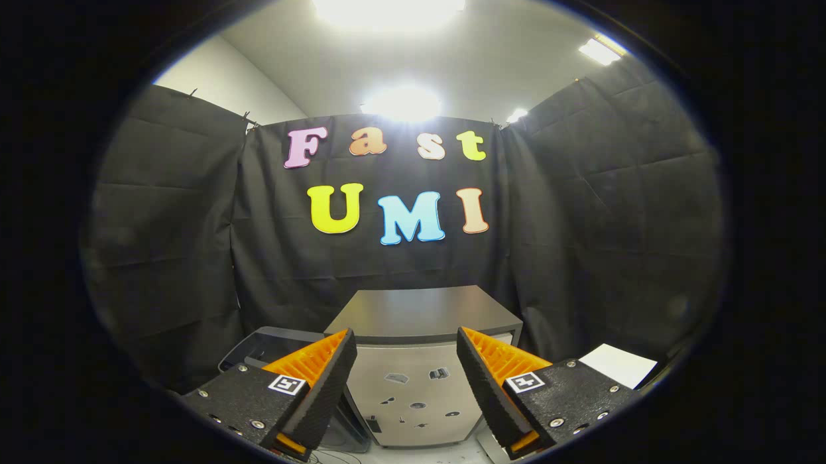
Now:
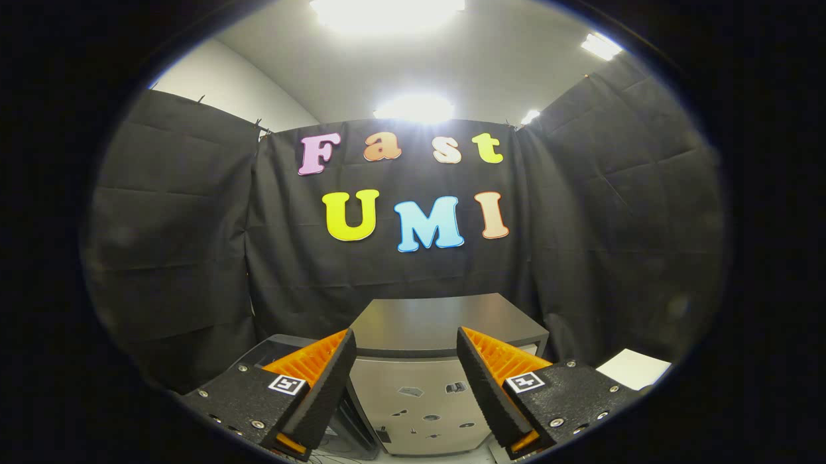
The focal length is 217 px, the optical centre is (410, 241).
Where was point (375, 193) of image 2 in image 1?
[359, 187]
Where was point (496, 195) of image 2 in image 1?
[477, 192]
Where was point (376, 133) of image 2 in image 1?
[362, 128]
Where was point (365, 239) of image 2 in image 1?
[349, 232]
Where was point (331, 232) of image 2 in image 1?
[315, 225]
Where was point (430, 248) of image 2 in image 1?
[412, 242]
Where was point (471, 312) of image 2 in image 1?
[450, 302]
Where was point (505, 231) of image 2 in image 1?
[485, 226]
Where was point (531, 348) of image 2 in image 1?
[507, 337]
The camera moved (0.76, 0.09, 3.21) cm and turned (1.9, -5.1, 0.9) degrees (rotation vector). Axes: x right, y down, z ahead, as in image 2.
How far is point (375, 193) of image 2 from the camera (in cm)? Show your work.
In image 1: (359, 187)
Lens distortion: too large to triangulate
Estimated depth ≈ 118.5 cm
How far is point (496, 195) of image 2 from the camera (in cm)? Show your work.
In image 1: (477, 192)
Lens distortion: too large to triangulate
Estimated depth ≈ 114.4 cm
